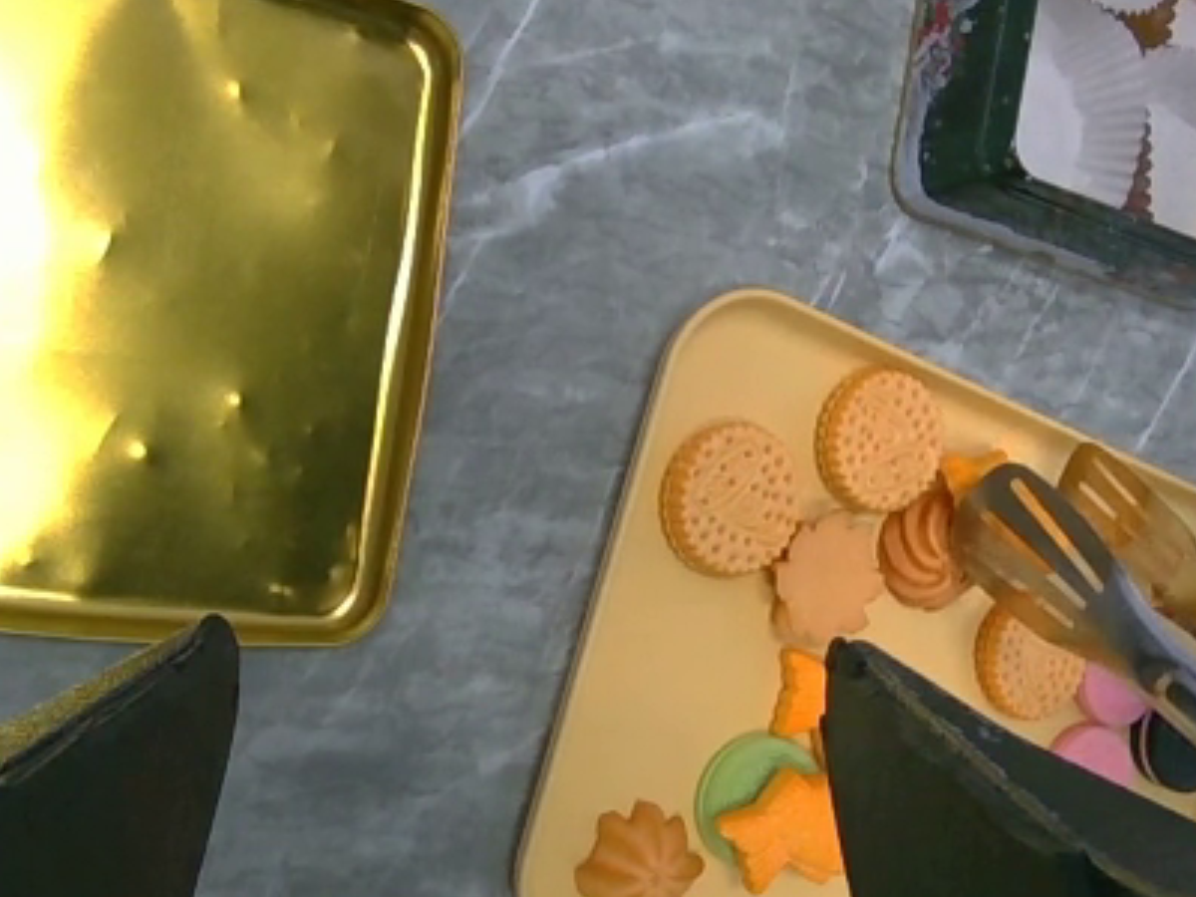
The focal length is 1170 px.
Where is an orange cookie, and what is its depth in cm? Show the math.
Position in the image: (880, 429)
Opposite edges: (879, 369), (879, 509)
Apparent span = 509 − 369 = 140 px
Physical span ≈ 4.7 cm
Depth = focal length × physical span ÷ apparent span = 1170 × 4.7 ÷ 140 = 39.3 cm
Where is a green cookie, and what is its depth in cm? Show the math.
Position in the image: (751, 757)
Opposite edges: (701, 835), (786, 738)
Apparent span = √((786 − 701)² + (835 − 738)²) = 129 px
Physical span ≈ 4.2 cm
Depth = focal length × physical span ÷ apparent span = 1170 × 4.2 ÷ 129 = 38.1 cm
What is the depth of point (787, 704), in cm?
38.4
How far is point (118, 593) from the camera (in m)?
0.299
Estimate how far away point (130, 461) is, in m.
0.299
